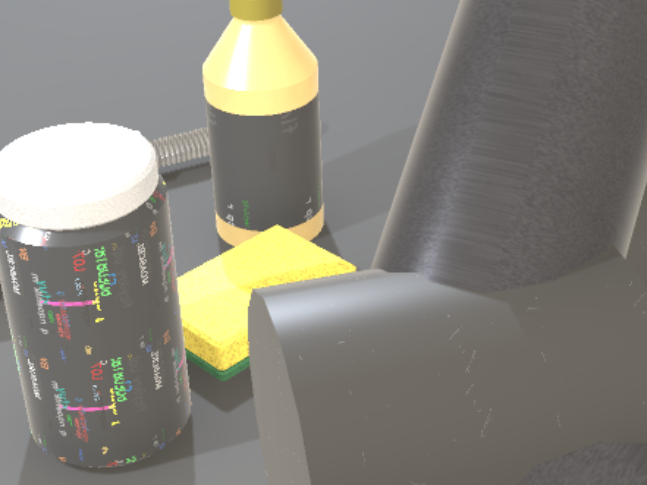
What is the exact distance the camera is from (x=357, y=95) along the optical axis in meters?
0.945

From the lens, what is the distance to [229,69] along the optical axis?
0.718 m

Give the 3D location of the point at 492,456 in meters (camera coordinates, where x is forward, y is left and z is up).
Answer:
(0.354, -0.046, -0.059)

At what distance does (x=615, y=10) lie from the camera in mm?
402

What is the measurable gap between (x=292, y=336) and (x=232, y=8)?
389mm

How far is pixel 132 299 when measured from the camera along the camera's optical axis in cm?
56.7

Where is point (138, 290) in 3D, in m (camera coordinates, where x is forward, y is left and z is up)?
(0.568, 0.082, -0.021)

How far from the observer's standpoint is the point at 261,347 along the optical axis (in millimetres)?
399

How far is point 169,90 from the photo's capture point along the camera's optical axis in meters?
0.964

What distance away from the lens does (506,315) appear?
14.50 inches

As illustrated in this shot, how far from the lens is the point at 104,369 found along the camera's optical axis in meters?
0.579

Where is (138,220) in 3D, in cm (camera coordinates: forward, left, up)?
(55.4, 8.0, 1.0)

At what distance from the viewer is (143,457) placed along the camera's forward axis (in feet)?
2.015
